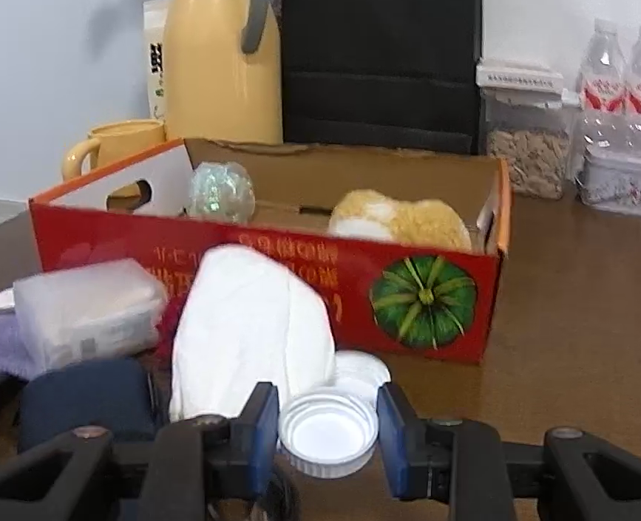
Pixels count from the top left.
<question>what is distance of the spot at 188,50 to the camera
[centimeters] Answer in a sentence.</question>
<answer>I'd say 56.4 centimeters.</answer>
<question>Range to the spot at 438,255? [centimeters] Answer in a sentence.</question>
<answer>The depth is 28.3 centimeters.</answer>
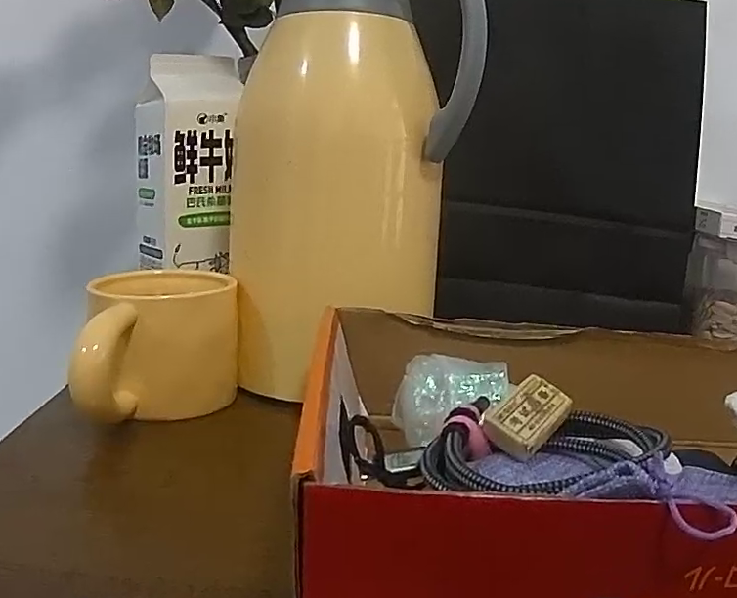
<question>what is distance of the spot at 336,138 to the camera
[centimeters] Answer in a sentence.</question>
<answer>I'd say 43.2 centimeters.</answer>
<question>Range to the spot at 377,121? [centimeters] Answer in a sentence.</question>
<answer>The depth is 43.4 centimeters.</answer>
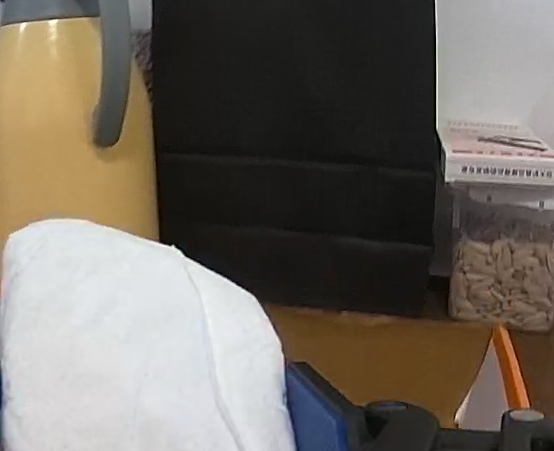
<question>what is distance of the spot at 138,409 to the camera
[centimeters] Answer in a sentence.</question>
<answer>I'd say 11.2 centimeters.</answer>
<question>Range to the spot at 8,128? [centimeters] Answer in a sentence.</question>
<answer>The depth is 43.1 centimeters.</answer>
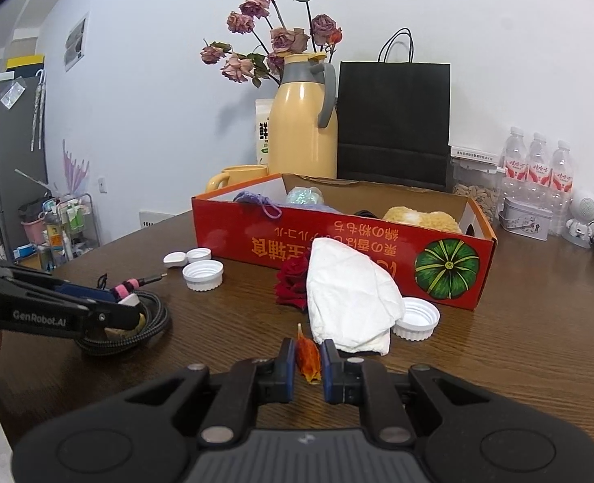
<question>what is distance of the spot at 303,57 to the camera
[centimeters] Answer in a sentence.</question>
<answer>I'd say 51.1 centimeters.</answer>
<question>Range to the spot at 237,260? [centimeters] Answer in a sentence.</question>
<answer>The depth is 34.5 centimeters.</answer>
